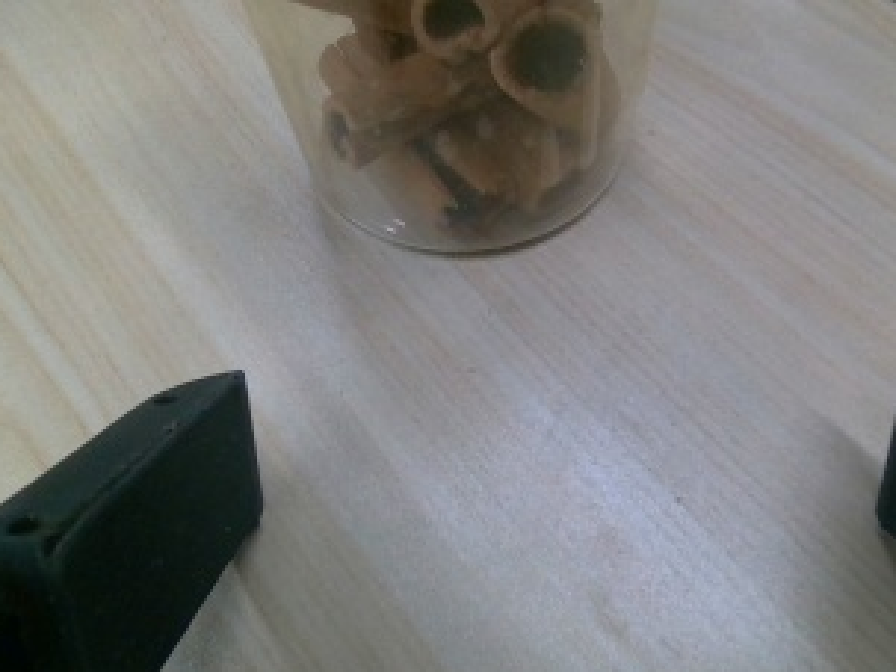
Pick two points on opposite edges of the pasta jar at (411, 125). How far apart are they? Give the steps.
Physical size ≈ 5.8 cm
Edge pixels: (294, 125), (628, 125)
Size in pixels = 628 - 294 = 334 px
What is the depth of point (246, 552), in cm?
9.4
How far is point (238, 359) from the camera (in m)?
0.11
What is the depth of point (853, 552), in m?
0.09
